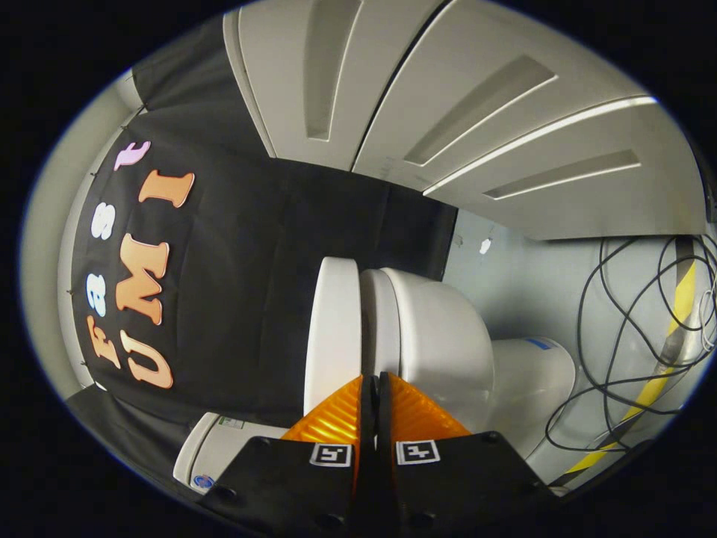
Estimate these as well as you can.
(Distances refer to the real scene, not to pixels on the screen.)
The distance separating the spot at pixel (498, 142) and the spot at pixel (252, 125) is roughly 106.4 centimetres.
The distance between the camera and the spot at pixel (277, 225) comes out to 89.9 centimetres.
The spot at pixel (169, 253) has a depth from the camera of 81.6 centimetres.
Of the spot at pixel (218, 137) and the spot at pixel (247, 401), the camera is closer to the spot at pixel (218, 137).
